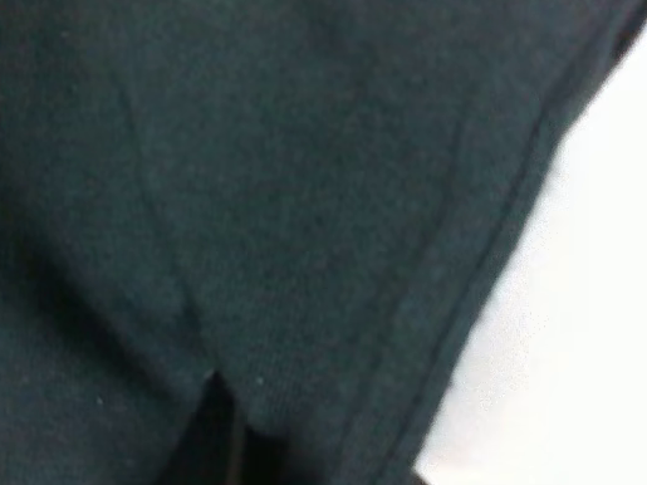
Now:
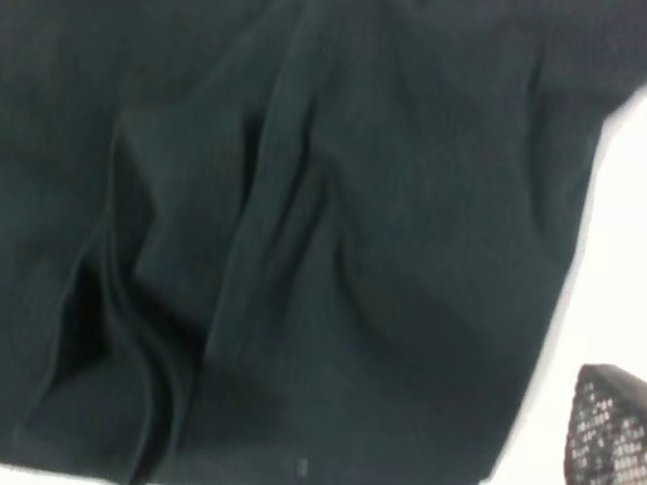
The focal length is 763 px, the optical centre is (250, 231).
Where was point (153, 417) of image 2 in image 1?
out of view
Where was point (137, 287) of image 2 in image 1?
out of view
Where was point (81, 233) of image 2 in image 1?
out of view
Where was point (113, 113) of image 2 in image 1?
out of view
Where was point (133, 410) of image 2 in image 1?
out of view
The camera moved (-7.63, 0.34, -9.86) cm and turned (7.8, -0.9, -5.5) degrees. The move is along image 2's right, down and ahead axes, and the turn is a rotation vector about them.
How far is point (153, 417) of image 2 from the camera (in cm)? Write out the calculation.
In image 1: out of view, so can't triangulate
Depth by eye ~ 28.3 cm
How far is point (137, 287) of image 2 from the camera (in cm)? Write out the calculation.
In image 1: out of view, so can't triangulate
Depth by eye ~ 27.7 cm
